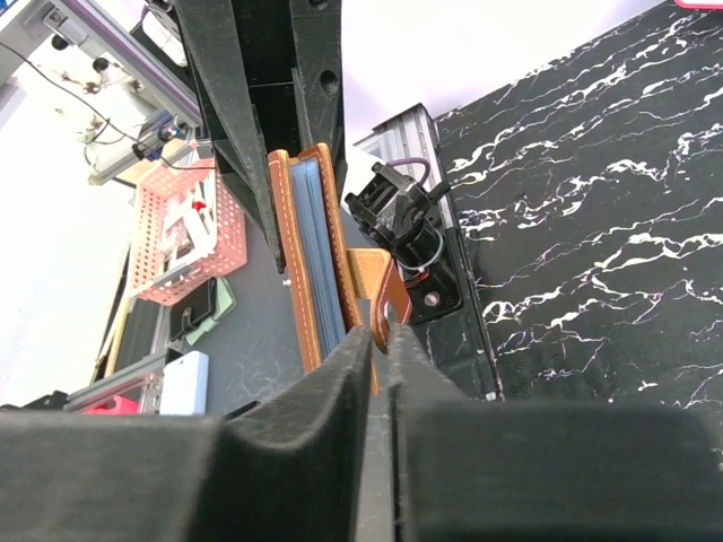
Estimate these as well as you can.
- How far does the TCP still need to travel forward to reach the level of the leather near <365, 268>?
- 0.041 m
